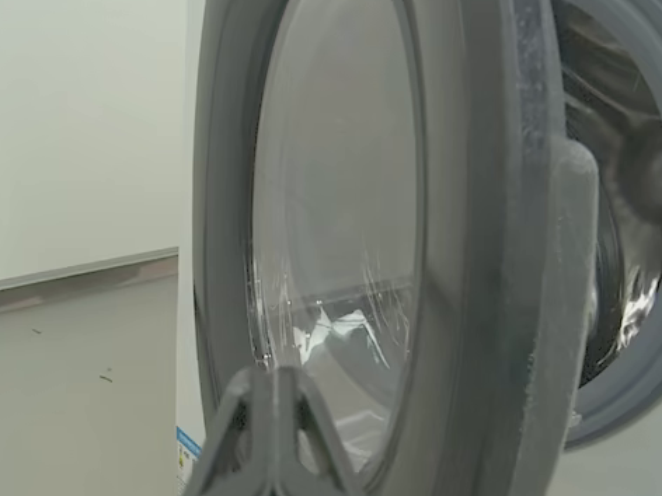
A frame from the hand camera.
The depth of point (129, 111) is one hundred twenty-six centimetres.
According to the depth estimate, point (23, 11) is one hundred ten centimetres from the camera.
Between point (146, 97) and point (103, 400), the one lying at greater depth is point (146, 97).
